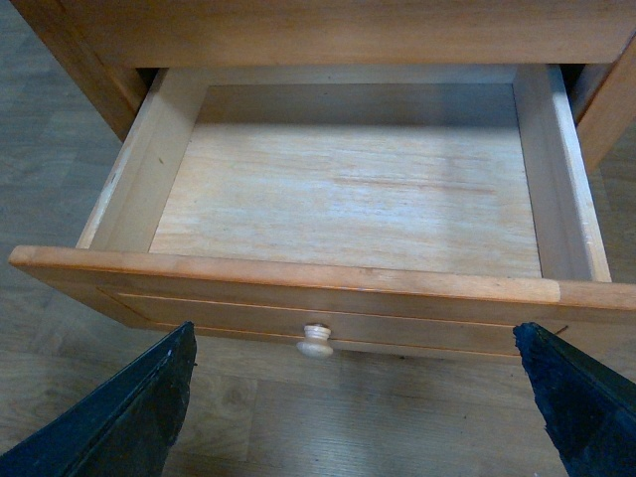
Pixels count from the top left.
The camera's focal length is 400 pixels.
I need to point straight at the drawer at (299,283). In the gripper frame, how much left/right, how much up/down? 18 mm left; 54 mm down
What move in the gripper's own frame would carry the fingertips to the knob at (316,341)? 10 mm left; 113 mm down; 114 mm forward
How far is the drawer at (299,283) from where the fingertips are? 111 mm
